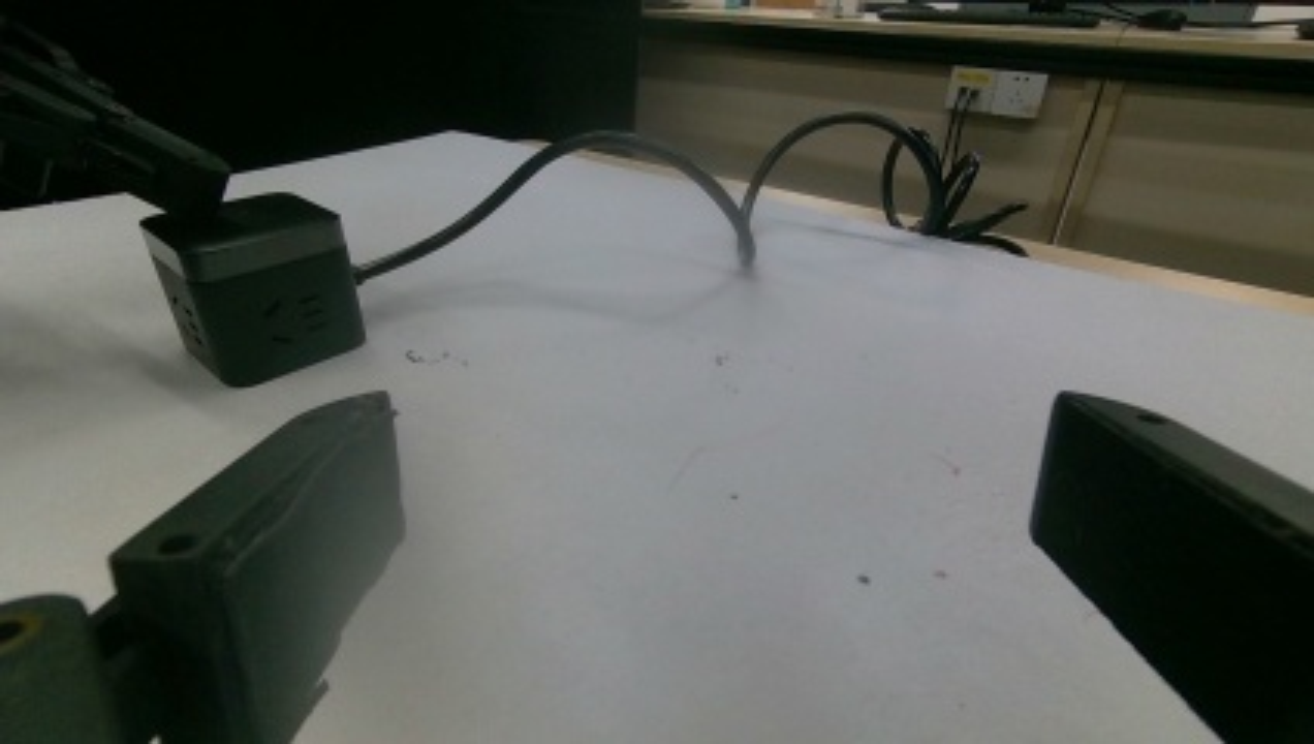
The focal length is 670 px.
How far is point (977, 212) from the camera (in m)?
1.419
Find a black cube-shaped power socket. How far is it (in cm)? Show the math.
Location: (268, 292)
Edges: (170, 308), (348, 264)
Apparent span = √((348 − 170)² + (308 − 264)²) = 183 px
Physical span ≈ 7.0 cm
Distance = focal length × physical span ÷ apparent span = 670 × 7.0 ÷ 183 = 25.6 cm
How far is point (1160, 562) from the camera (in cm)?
6.8
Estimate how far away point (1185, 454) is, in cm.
6.8
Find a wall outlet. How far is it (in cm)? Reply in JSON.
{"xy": [999, 91], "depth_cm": 128.6}
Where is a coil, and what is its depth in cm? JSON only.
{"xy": [937, 178], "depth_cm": 43.0}
